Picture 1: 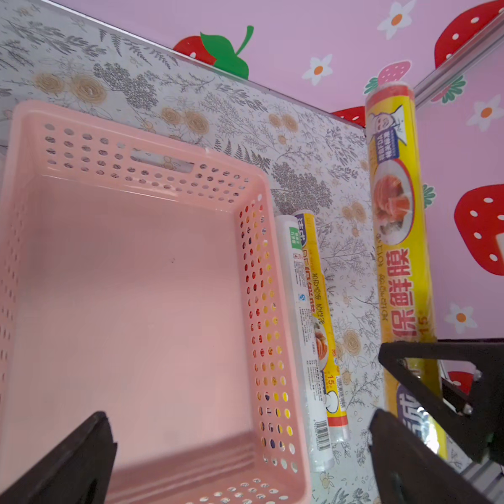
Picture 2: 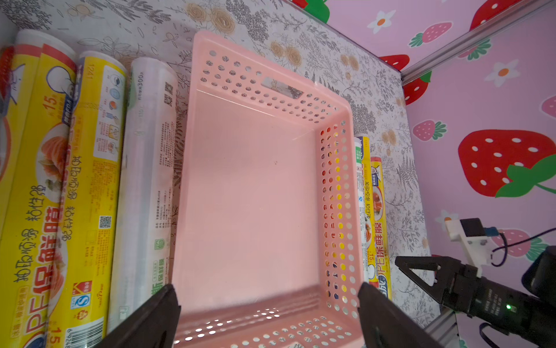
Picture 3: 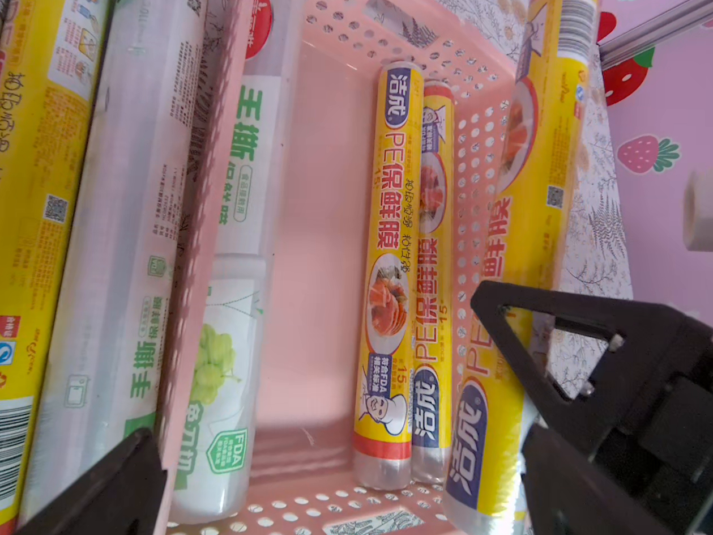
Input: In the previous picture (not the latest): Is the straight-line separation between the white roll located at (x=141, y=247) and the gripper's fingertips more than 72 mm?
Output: Yes
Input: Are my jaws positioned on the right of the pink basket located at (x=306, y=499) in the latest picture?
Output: Yes
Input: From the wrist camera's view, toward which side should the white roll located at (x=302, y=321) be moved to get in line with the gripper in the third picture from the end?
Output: Left
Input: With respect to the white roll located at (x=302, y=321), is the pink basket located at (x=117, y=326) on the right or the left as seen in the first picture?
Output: Left
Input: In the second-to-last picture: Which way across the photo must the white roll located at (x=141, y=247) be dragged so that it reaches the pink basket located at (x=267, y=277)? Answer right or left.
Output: Right
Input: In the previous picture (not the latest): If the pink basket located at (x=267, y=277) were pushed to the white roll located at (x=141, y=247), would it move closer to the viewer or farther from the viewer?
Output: Closer
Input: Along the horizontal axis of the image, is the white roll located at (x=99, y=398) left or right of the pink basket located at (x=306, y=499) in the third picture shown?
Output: Left
